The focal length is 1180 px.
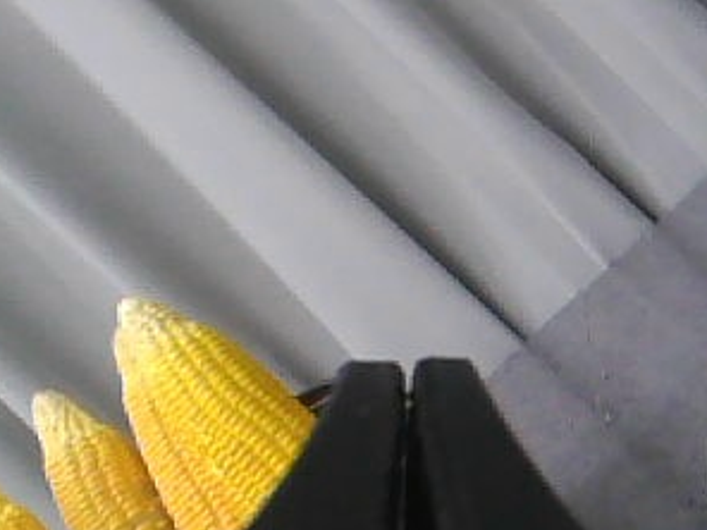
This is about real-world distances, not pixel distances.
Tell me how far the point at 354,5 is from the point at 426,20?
49 millimetres

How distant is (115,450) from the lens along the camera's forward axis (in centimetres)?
54.6

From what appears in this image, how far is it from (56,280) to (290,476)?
32.36 inches

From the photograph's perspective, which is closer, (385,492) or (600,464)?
(385,492)

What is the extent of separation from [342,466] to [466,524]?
1.2 cm

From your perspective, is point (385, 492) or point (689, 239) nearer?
point (385, 492)

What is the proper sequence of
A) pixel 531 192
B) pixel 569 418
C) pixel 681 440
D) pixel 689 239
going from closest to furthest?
pixel 681 440, pixel 569 418, pixel 689 239, pixel 531 192

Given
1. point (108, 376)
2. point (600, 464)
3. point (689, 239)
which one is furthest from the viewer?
point (108, 376)

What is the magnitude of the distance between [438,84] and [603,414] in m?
0.256

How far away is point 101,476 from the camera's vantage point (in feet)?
1.773

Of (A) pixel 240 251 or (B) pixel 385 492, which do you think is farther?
(A) pixel 240 251

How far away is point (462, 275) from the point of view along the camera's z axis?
842 mm

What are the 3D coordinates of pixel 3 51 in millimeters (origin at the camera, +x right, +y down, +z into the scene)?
(-249, -153, 847)

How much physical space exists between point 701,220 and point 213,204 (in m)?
0.333

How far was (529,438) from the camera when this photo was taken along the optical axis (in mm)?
696

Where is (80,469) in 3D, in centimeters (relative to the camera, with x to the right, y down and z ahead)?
(-12.0, 8.9, 54.2)

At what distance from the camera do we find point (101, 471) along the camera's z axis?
0.541m

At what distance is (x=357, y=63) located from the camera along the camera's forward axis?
809 millimetres

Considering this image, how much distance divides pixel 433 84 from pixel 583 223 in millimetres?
141

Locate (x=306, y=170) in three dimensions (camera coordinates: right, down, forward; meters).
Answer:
(-0.032, -0.064, 0.808)

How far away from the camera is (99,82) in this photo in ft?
2.702

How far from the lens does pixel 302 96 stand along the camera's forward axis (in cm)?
81.8

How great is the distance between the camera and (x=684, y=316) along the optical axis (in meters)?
0.637
